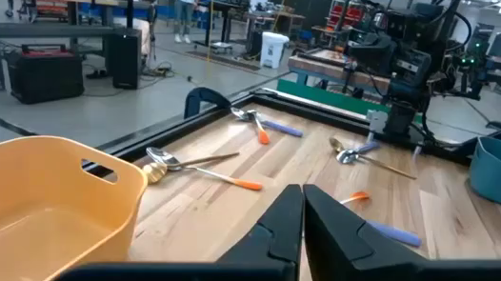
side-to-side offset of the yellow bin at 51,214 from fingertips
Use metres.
Left: 0.239m
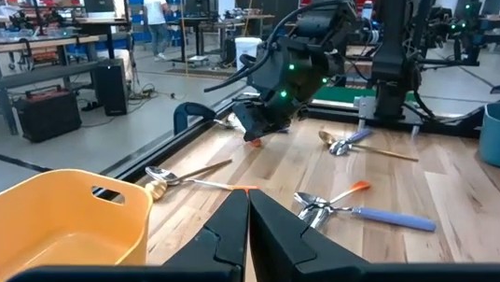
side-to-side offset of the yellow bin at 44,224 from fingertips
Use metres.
Left: 0.202m
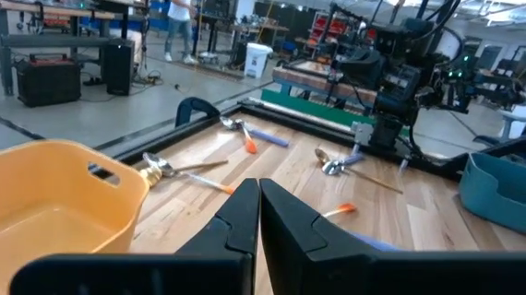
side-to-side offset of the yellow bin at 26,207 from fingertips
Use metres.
Left: 0.227m
